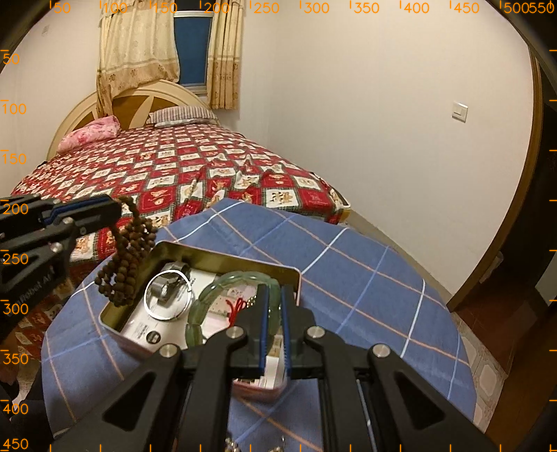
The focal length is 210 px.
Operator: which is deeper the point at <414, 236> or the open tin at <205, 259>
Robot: point at <414, 236>
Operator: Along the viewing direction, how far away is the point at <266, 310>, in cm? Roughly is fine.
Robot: 10
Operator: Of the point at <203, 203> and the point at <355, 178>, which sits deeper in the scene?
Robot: point at <355, 178>
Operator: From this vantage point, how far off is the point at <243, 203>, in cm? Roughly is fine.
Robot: 41
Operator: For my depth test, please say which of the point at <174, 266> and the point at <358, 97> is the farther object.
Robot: point at <358, 97>
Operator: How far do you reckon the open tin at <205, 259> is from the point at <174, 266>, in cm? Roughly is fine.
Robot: 4
